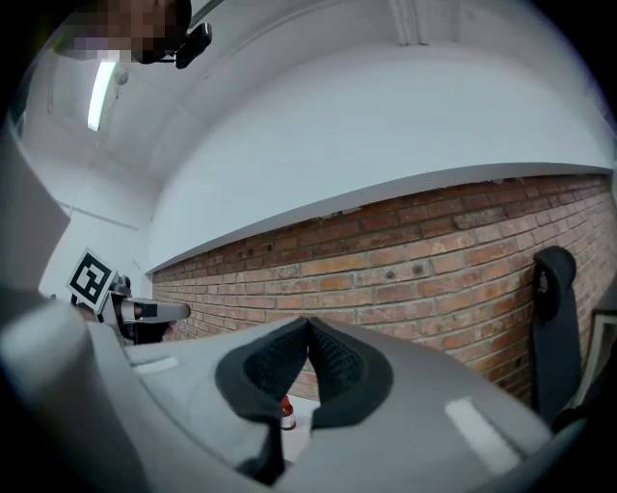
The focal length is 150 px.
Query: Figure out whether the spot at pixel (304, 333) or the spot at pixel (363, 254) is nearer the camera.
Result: The spot at pixel (304, 333)
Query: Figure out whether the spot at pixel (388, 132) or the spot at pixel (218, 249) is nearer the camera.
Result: The spot at pixel (388, 132)
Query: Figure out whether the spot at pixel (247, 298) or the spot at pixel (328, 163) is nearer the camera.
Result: The spot at pixel (328, 163)
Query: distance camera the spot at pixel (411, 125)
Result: 33.1 centimetres
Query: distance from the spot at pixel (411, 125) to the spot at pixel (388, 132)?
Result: 8.3 centimetres
